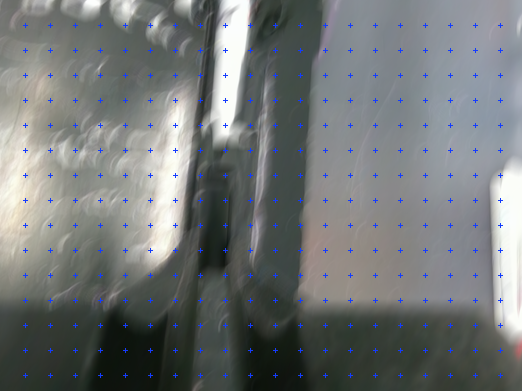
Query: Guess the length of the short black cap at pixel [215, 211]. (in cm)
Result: About 4.1 cm
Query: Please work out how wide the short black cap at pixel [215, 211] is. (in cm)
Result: About 1.1 cm
